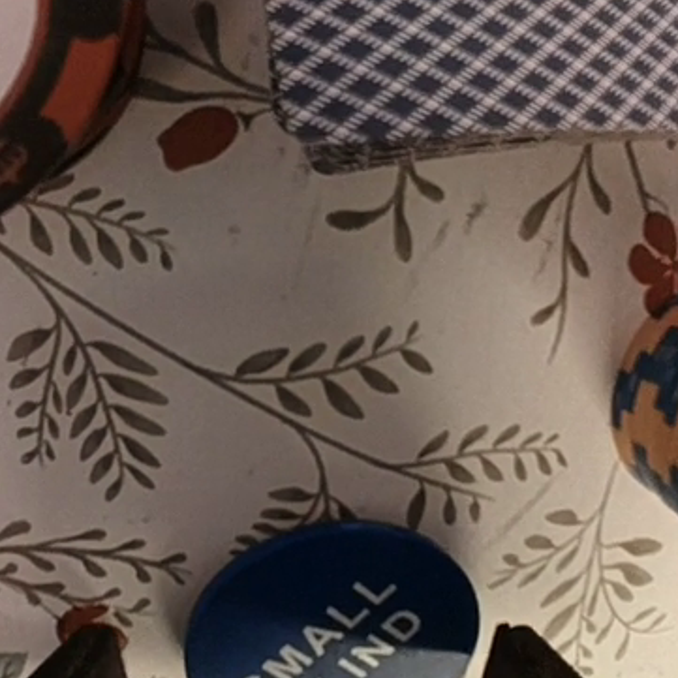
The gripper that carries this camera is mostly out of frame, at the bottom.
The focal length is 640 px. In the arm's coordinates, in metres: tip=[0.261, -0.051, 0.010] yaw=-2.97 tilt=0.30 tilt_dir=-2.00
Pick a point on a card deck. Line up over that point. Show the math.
Card deck: pixel (534, 4)
Where the gripper would land: (305, 659)
Error right in the image ~ 0.022 m
Error up in the image ~ 0.093 m
Image right, in the arm's axes = (cos(yaw), sin(yaw)) = (cos(-2.97), sin(-2.97)) = (-0.985, -0.171)
Image up, in the arm's axes = (-sin(yaw), cos(yaw)) = (0.171, -0.985)
Move = error right * image right + error up * image up = 0.022 * (-0.985, -0.171) + 0.093 * (0.171, -0.985) = (-0.006, -0.095) m
New position = tip + move = (0.261, -0.051) + (-0.006, -0.095) = (0.255, -0.146) m
Length of the move = sqrt((-0.006)**2 + (-0.095)**2) = 0.095 m
Lined up already (within 0.02 m)? 0.095 >= 0.02, so no
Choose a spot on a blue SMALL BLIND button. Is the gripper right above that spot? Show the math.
Blue SMALL BLIND button: pixel (331, 641)
Where the gripper would land: (305, 659)
Error right in the image ~ 0.004 m
Error up in the image ~ 0.004 m
Image right, in the arm's axes = (cos(yaw), sin(yaw)) = (cos(-2.97), sin(-2.97)) = (-0.985, -0.171)
Image up, in the arm's axes = (-sin(yaw), cos(yaw)) = (0.171, -0.985)
Move = error right * image right + error up * image up = 0.004 * (-0.985, -0.171) + 0.004 * (0.171, -0.985) = (-0.003, -0.005) m
New position = tip + move = (0.261, -0.051) + (-0.003, -0.005) = (0.258, -0.056) m
Length of the move = sqrt((-0.003)**2 + (-0.005)**2) = 0.006 m
Lined up (within 0.02 m)? 0.006 < 0.02, so yes
